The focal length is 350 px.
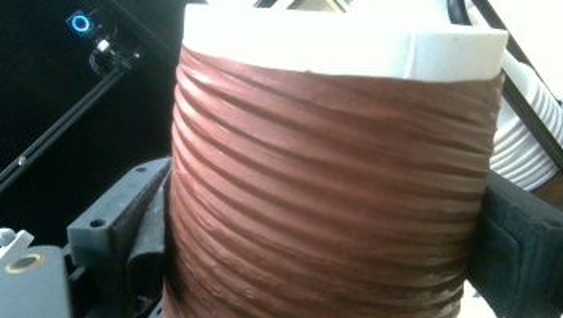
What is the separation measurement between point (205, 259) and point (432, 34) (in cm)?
5.5

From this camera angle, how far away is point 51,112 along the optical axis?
124.1 centimetres

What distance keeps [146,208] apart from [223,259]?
26 mm

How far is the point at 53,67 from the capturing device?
125.9cm

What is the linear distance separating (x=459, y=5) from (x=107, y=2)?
1.531 meters

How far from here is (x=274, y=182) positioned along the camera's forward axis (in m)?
0.058

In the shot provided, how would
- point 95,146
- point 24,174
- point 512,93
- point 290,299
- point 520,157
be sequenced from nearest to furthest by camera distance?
1. point 290,299
2. point 512,93
3. point 520,157
4. point 24,174
5. point 95,146

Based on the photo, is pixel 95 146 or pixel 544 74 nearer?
pixel 544 74

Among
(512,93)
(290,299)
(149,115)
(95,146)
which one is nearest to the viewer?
(290,299)

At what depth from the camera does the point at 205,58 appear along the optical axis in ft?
0.198

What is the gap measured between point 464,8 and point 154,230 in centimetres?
14.5

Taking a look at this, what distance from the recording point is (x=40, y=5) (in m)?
1.255

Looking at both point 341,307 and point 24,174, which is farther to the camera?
point 24,174

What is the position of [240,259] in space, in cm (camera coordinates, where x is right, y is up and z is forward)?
(-0.7, -1.8, 6.2)

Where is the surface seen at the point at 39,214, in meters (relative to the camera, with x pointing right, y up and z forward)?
(-0.820, -0.190, 1.155)

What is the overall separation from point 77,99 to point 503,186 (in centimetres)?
148.2

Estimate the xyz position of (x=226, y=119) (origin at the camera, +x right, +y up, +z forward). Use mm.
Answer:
(-9, 7, 59)

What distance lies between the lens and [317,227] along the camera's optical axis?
0.059m

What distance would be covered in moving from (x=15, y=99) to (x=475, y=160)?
4.895 feet

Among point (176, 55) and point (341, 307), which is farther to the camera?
point (176, 55)

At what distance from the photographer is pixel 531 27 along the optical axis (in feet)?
0.995

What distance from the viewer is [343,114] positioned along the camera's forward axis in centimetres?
5.4

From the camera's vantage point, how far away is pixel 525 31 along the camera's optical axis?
0.307 meters
